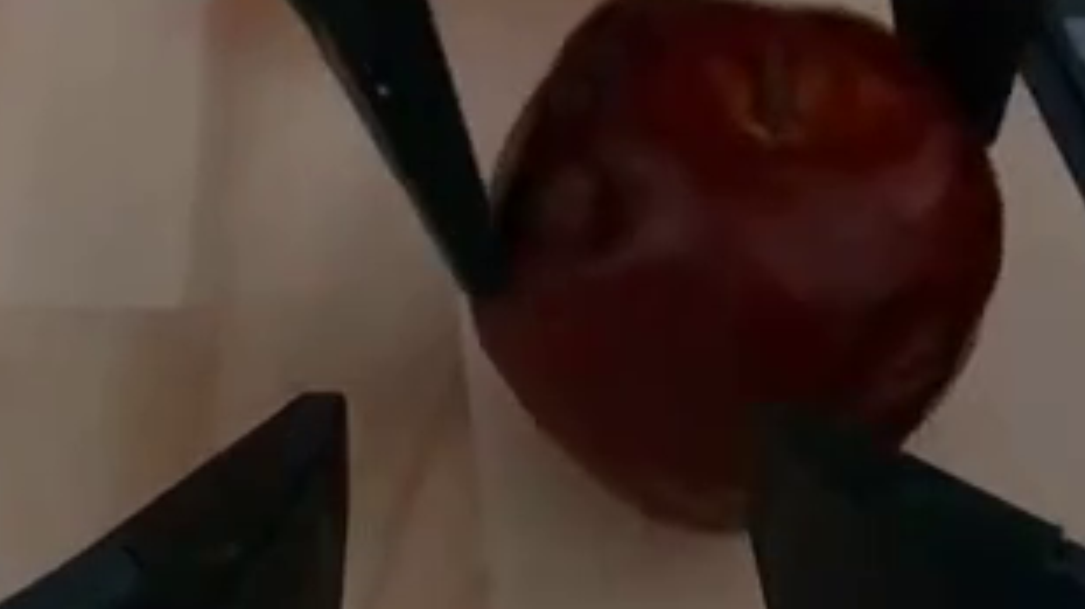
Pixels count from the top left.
[request] Any idea how wide the dark red apple at (743, 190) is? (in centimeters)
[reply] Roughly 6.7 cm
[request] Estimate the distance between the camera and the dark red apple at (743, 190). (in centimeters)
[reply] Roughly 13.8 cm
